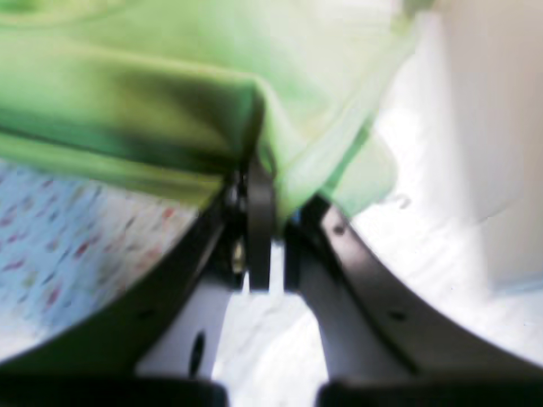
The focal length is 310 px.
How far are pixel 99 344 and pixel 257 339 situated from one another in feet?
1.15

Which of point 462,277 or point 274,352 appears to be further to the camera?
point 462,277

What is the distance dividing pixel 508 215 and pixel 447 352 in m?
0.48

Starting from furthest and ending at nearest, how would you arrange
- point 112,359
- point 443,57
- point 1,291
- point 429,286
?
1. point 443,57
2. point 429,286
3. point 1,291
4. point 112,359

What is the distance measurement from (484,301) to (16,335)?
586 mm

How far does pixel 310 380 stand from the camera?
35.7 centimetres

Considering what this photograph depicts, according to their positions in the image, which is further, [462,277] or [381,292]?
[462,277]

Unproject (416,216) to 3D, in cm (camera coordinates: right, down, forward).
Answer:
(21.6, 2.0, 46.4)

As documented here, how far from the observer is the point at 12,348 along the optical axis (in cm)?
33.0

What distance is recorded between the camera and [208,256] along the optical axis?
0.243ft

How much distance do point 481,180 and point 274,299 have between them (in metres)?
0.36

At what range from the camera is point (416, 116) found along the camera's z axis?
50.9 centimetres

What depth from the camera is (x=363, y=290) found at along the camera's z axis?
62 mm

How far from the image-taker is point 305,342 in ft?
1.23

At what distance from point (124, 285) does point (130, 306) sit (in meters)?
0.35

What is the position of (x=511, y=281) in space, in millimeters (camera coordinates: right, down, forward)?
(323, 105, 414)

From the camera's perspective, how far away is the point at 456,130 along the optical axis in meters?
0.49

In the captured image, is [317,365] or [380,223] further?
[380,223]

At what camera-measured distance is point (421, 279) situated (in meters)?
0.43

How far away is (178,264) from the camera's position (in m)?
0.07

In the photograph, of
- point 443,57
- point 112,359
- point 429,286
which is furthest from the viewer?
point 443,57

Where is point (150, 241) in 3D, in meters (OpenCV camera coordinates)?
(-0.155, 0.049, 0.397)

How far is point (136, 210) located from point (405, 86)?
1.516ft
